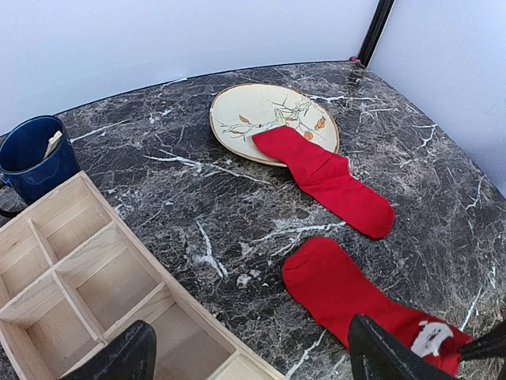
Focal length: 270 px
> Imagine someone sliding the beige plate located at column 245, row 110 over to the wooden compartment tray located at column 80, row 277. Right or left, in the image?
Left
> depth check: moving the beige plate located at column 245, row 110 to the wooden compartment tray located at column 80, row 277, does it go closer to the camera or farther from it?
Closer
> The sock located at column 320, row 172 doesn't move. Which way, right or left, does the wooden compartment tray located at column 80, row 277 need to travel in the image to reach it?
Right
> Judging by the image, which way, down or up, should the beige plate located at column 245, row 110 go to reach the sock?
Down
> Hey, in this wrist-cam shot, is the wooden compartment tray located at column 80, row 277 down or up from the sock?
Down
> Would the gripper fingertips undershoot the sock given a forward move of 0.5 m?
Nope
